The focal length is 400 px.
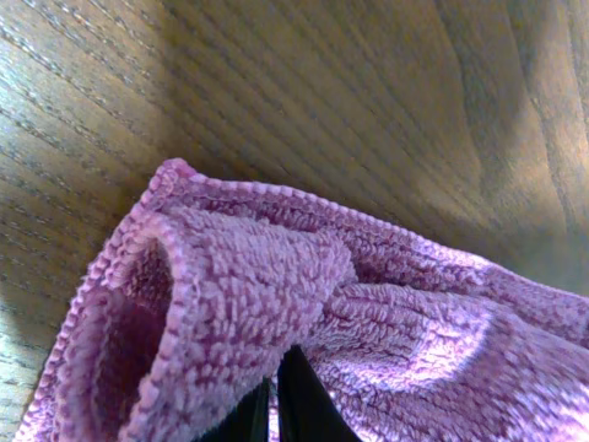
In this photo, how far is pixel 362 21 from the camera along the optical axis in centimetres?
7.5

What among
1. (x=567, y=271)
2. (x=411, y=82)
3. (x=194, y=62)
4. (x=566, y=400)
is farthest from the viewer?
(x=567, y=271)

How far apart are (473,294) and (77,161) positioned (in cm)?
11.0

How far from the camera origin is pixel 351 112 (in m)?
0.083

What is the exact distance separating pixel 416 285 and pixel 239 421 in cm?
6.5

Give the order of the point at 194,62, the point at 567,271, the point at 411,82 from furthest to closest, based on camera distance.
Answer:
the point at 567,271 → the point at 411,82 → the point at 194,62

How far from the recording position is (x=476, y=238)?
4.89 inches

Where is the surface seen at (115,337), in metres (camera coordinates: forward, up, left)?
(0.065, -0.020, 0.030)

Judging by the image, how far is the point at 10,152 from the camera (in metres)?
0.058

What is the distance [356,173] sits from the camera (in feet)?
0.298

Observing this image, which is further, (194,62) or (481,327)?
(481,327)

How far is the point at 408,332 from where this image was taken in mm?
100

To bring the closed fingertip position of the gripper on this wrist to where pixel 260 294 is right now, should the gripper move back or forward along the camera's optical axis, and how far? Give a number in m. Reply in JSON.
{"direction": "back", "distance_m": 0.032}

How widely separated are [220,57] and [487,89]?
0.220 feet

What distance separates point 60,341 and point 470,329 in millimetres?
99

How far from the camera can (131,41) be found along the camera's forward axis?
0.059 meters

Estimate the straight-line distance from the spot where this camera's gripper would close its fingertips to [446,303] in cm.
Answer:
5.1

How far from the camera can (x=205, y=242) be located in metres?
0.060

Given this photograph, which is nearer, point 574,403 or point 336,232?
point 336,232

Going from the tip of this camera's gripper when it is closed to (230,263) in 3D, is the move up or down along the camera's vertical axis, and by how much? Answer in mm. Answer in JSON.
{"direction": "up", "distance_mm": 28}

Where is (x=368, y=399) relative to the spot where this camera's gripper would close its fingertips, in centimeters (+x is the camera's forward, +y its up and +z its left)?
(1.3, -1.4, -2.8)

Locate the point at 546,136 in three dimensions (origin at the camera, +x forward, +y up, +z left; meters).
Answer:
(0.117, 0.024, -0.071)

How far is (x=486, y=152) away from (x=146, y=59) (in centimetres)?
8.8

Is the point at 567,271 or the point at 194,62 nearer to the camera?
the point at 194,62

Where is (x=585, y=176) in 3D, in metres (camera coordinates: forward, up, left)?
(0.136, 0.015, -0.095)

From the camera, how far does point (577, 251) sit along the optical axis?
0.158 metres
